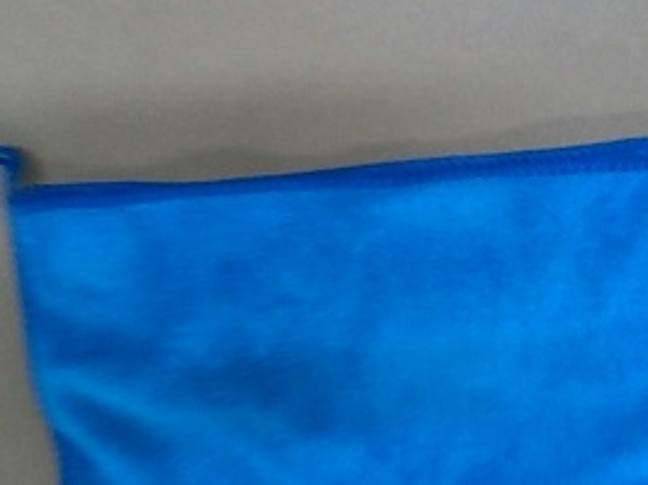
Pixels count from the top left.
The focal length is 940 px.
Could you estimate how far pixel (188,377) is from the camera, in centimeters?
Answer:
Approximately 36.2 centimeters.
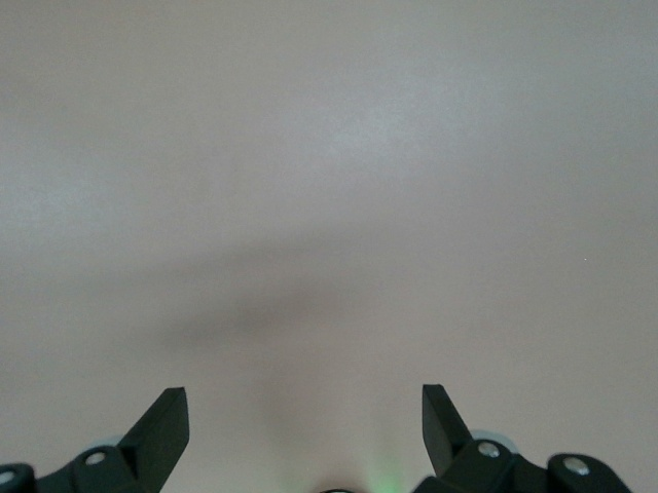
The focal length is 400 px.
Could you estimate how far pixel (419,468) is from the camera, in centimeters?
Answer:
Approximately 70.7 centimeters.
